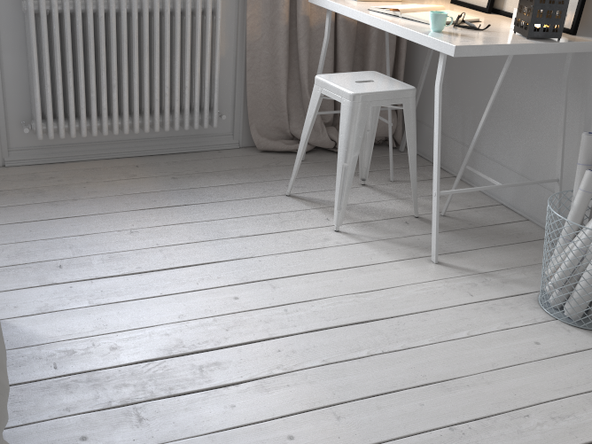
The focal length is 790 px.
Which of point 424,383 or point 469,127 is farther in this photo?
point 469,127

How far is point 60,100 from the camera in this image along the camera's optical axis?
132 inches

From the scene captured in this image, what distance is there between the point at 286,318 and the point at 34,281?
33.1 inches

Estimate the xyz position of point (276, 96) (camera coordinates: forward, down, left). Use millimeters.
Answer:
(3799, -603, 97)

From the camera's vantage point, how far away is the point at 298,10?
3.61 meters

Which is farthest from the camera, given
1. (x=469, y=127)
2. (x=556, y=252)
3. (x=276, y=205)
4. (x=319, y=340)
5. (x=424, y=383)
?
(x=469, y=127)

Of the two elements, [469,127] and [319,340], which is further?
[469,127]

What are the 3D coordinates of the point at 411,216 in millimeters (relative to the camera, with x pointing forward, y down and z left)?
(3276, -21, -477)

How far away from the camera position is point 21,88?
3391 millimetres

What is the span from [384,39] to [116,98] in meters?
1.32

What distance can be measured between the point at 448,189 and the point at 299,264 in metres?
1.10

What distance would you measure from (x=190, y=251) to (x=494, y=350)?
1.11m

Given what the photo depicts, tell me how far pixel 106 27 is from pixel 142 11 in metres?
0.17

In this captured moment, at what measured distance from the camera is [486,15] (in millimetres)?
3218

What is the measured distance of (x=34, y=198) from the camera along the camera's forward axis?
3.15m

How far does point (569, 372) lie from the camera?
7.53 ft

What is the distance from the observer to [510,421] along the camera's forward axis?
206 cm

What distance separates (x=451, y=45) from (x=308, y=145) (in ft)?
4.54

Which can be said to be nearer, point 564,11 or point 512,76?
point 564,11

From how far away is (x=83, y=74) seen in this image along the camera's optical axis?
335 cm

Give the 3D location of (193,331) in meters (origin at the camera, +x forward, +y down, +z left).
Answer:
(2.33, 0.33, 0.31)

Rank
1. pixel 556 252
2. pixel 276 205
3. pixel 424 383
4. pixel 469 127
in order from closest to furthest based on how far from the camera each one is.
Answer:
pixel 424 383 → pixel 556 252 → pixel 276 205 → pixel 469 127

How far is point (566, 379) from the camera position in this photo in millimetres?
2258
